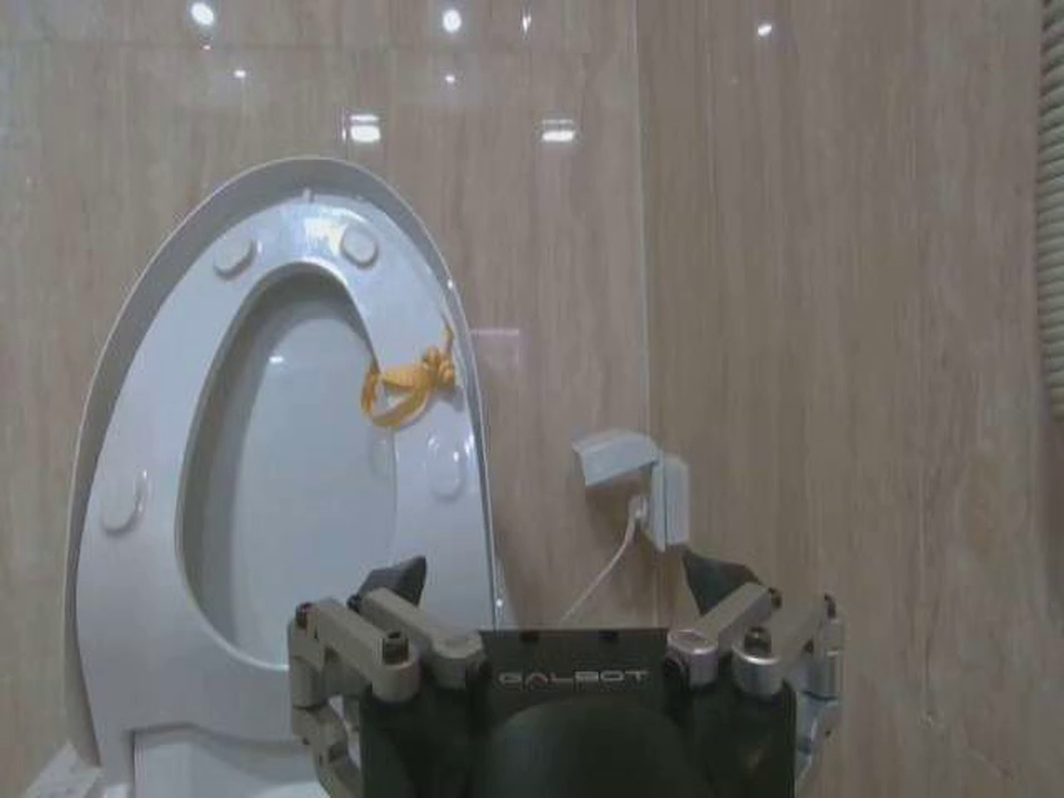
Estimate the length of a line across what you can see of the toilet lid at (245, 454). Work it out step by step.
True size ≈ 38.9 cm
Edge pixels: (75, 472), (482, 431)
Size in pixels = √((482 - 75)² + (472 - 431)²) = 409 px
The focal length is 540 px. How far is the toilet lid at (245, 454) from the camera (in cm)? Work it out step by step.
Depth = focal length · true size / size in pixels = 540 · 38.9 / 409 = 51.4 cm
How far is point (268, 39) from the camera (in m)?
0.836
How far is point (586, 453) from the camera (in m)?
0.774
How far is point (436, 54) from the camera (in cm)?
87.1
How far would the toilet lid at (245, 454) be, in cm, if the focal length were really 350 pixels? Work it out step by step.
Depth = focal length · true size / size in pixels = 350 · 38.9 / 409 = 33.3 cm
